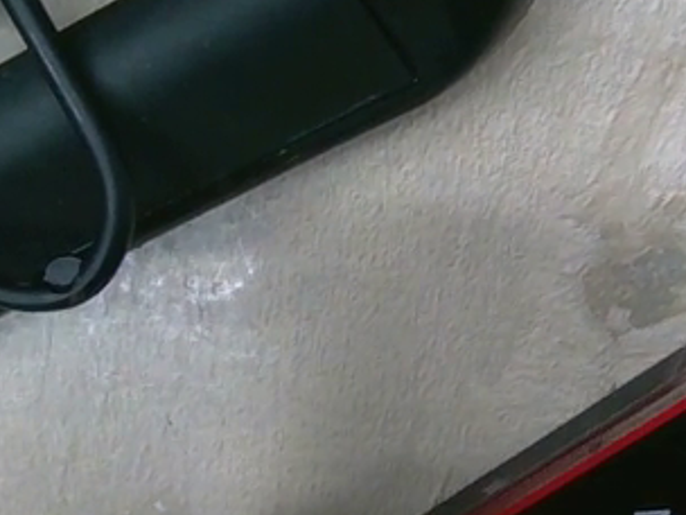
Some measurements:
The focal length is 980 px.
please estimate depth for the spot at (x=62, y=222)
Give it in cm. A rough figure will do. 12 centimeters
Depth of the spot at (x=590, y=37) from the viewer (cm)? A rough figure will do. 12 centimeters
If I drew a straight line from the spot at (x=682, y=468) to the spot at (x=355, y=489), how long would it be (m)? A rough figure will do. 0.05 meters
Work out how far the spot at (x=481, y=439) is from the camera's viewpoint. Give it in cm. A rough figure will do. 14 centimeters
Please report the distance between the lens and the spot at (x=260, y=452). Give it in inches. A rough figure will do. 6 inches
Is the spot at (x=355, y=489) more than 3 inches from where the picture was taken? yes
